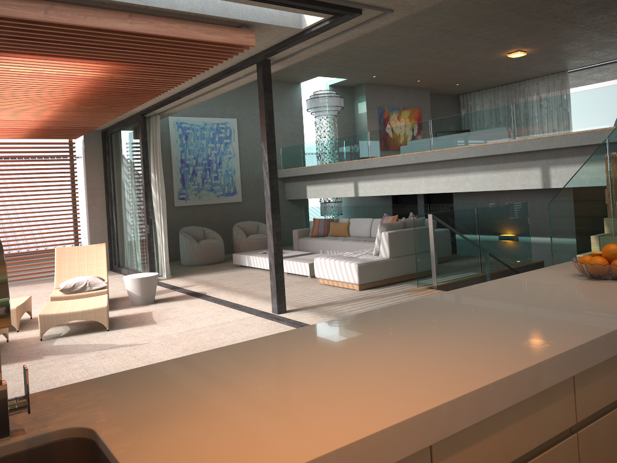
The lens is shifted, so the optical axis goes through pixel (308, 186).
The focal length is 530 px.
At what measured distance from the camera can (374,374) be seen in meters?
1.41

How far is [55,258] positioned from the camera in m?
7.67

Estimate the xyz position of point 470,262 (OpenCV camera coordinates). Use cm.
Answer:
(240, 112, 786)

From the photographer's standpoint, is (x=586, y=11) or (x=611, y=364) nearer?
(x=611, y=364)

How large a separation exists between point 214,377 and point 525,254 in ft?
26.7

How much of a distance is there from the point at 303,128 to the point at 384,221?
5.24 m

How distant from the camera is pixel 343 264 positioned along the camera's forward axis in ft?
24.1

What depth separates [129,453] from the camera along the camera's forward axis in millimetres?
1052

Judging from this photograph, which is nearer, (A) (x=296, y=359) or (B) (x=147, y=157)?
(A) (x=296, y=359)

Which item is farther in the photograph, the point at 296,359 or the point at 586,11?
the point at 586,11

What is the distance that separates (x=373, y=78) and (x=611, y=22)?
5753 millimetres

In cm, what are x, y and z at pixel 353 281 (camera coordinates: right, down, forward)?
(61, 128, 718)

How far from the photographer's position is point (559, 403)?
150 centimetres

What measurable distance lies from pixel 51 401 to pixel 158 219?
8625mm

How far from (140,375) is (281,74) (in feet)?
39.6

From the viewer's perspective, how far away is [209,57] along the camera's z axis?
17.2ft

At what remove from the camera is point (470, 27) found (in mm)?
10140

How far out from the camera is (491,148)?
8415 mm

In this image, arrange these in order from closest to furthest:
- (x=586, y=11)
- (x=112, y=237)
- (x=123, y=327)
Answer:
(x=123, y=327) → (x=586, y=11) → (x=112, y=237)

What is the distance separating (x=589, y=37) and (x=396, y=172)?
5.31 metres

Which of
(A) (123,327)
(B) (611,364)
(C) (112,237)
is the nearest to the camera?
(B) (611,364)

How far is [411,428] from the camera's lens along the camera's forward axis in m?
1.14

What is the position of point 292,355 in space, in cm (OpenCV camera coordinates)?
(-5, 51, 161)
